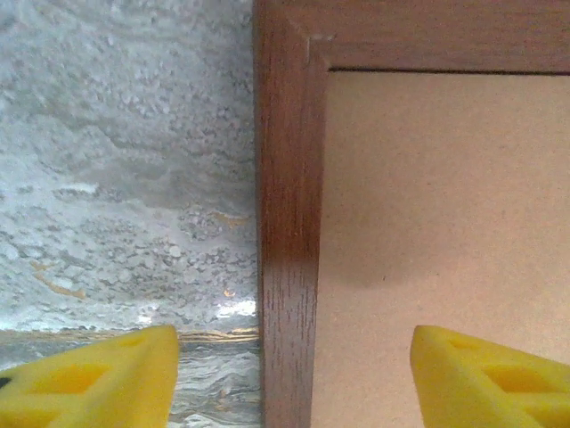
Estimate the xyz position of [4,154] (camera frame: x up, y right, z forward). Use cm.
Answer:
(1.4, -6.9, 8.4)

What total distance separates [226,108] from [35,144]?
47mm

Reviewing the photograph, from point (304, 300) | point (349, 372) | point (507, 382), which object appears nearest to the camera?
point (507, 382)

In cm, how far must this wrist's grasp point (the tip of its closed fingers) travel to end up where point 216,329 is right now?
3.1

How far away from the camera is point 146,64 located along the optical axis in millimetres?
82

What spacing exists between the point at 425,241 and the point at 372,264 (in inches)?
0.68

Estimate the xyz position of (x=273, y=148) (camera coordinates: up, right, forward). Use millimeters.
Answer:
(14, -3, 76)

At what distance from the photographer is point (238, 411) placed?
0.411 ft

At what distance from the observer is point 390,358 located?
0.12 meters

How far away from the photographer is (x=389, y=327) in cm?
11.5

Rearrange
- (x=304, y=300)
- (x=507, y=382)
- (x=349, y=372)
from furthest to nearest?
(x=349, y=372)
(x=304, y=300)
(x=507, y=382)

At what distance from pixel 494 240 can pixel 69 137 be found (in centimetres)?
12.3

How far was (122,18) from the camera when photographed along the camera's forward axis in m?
0.08

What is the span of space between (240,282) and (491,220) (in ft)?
0.26

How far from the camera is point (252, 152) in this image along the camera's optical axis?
93 mm

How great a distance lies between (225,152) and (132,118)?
0.02 m

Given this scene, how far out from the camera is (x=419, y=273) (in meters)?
0.11

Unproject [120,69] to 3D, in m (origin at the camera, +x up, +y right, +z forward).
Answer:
(0.034, -0.040, 0.081)

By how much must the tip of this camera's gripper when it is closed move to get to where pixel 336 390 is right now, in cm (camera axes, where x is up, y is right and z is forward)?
(-2.8, 1.5, 3.1)

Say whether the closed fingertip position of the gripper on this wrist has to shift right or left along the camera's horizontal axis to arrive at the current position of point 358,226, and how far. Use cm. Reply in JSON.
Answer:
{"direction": "right", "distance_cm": 1.8}

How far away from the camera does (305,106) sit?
74 mm

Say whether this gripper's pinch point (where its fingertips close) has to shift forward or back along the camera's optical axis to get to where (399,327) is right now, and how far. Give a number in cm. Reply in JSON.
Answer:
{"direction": "forward", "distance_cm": 2.2}

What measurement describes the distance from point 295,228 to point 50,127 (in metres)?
0.06

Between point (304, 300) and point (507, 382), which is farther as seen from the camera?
point (304, 300)

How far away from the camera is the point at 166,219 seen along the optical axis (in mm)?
96

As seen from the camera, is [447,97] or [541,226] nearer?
[447,97]

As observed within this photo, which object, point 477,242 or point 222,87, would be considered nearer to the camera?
point 222,87
